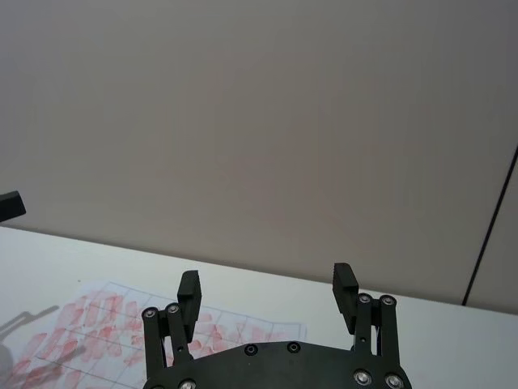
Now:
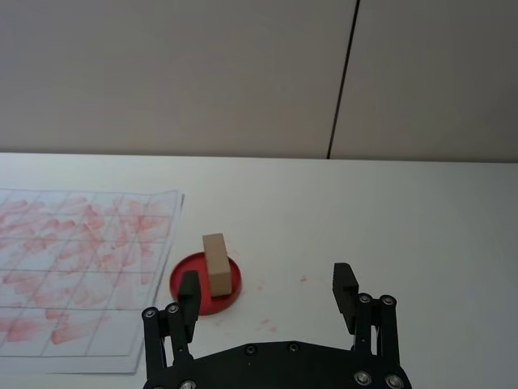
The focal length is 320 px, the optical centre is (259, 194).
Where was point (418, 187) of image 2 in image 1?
out of view
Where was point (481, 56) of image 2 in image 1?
out of view
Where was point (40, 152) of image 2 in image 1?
[170, 258]
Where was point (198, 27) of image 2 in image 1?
[340, 171]
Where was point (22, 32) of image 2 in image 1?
[186, 164]
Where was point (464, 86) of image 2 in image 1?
out of view
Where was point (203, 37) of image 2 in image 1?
[343, 180]
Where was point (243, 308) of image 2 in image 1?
out of view
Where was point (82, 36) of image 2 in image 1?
[233, 170]
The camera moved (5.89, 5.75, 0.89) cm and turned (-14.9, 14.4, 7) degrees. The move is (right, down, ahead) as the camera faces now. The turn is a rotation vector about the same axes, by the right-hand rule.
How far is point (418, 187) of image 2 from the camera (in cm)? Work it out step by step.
Match in image 1: out of view, so can't triangulate
Estimated depth ≈ 40.9 cm
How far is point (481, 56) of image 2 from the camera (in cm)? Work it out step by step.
Match in image 1: out of view, so can't triangulate
Estimated depth ≈ 36.9 cm
